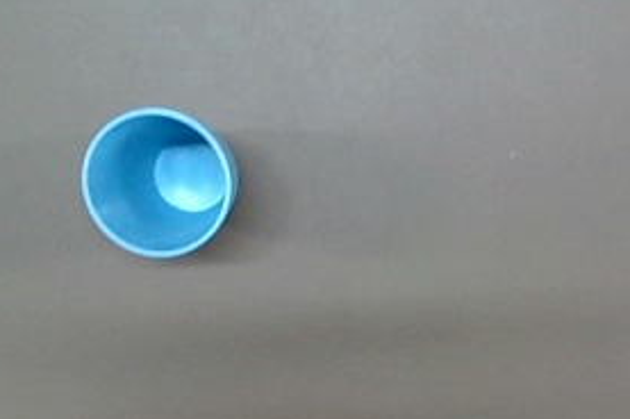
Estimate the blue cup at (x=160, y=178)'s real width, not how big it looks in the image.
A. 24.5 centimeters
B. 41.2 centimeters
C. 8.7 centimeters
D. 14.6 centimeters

C. 8.7 centimeters

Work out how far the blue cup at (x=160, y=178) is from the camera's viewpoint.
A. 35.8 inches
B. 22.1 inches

B. 22.1 inches

